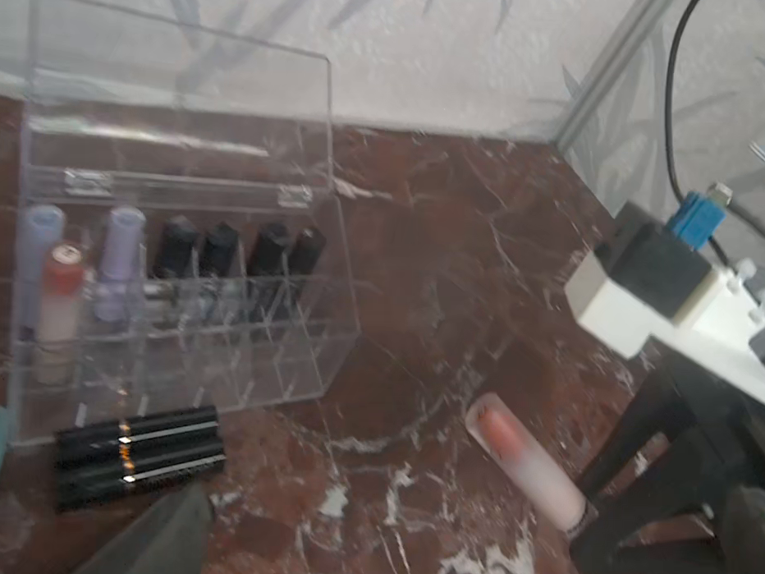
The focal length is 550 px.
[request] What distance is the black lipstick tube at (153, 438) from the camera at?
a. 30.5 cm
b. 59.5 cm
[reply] a
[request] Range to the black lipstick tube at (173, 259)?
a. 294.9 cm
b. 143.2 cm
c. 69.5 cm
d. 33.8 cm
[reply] d
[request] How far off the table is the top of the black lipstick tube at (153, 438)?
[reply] 1.8 cm
